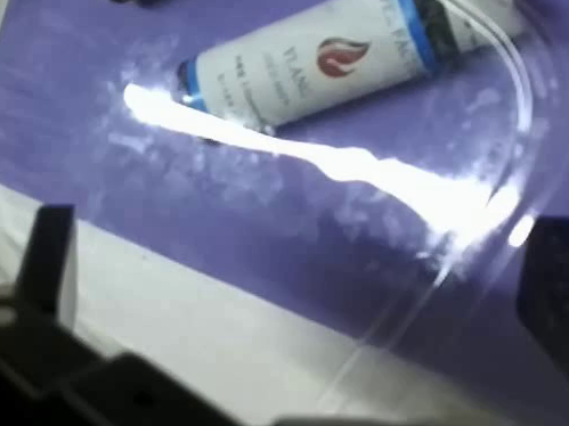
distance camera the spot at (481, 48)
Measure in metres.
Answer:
0.205 m
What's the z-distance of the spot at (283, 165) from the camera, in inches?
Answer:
8.6 in
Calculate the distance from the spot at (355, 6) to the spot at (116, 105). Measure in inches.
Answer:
3.1 in
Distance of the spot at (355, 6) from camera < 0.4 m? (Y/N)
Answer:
Y
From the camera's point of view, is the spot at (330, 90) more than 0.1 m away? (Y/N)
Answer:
Y
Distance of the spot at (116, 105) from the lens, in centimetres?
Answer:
23.5 cm
